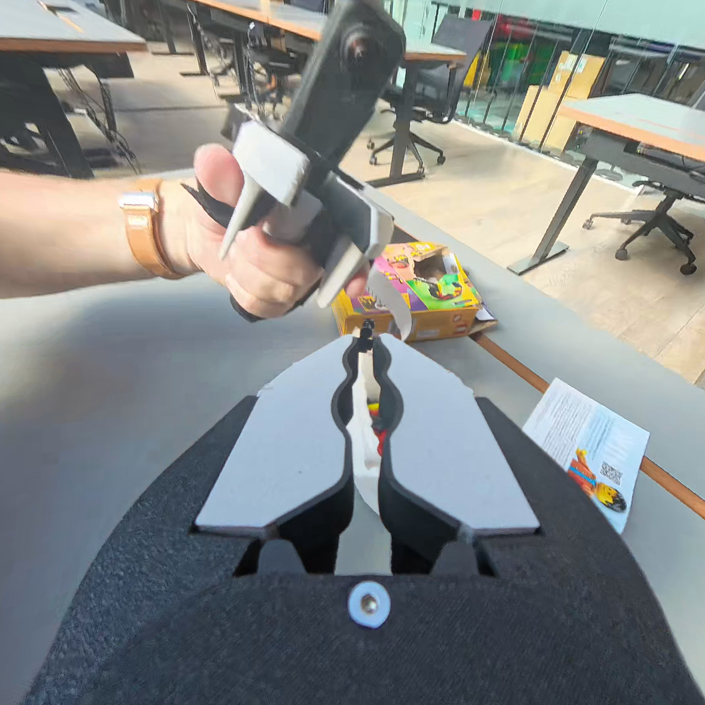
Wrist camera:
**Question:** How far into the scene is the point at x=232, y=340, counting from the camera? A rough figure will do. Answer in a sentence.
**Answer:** The image puts the point at x=232, y=340 at a depth of 39 cm.

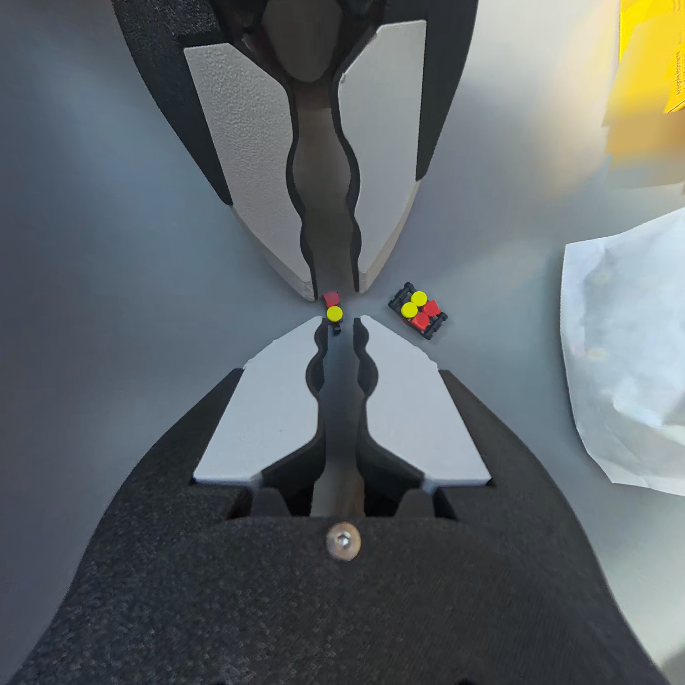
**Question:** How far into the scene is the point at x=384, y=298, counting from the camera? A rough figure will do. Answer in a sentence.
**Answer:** The image puts the point at x=384, y=298 at a depth of 16 cm.

